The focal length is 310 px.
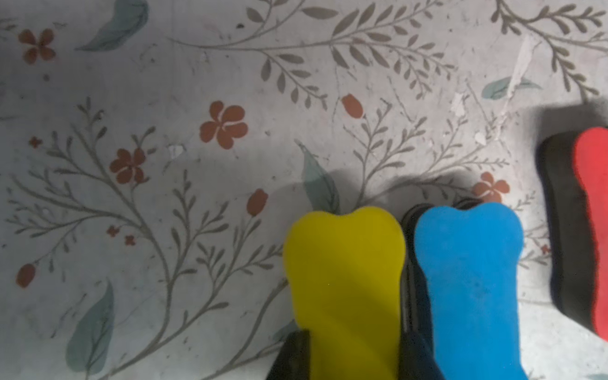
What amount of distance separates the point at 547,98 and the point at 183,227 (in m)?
0.15

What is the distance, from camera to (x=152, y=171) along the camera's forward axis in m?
0.12

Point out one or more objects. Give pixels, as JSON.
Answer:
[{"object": "yellow eraser", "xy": [347, 280]}]

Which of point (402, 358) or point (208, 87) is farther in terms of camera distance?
point (208, 87)

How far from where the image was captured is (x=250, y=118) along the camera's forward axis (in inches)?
4.59

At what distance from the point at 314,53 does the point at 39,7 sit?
0.10 metres

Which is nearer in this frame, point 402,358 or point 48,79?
point 402,358

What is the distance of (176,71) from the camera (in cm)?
11.8

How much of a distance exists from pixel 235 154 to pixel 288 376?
7.0 cm

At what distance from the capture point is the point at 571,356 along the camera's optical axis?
114mm

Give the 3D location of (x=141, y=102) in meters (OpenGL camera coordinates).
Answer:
(-0.056, 0.030, -0.119)

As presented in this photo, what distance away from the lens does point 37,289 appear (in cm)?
12.6

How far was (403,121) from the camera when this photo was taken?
11.3cm

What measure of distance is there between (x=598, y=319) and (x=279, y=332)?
0.11 m

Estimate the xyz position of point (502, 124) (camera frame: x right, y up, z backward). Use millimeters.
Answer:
(77, 24, -110)

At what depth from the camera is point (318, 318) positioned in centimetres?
9.1

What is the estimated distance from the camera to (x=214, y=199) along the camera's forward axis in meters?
0.12

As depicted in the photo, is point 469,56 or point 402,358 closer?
point 402,358
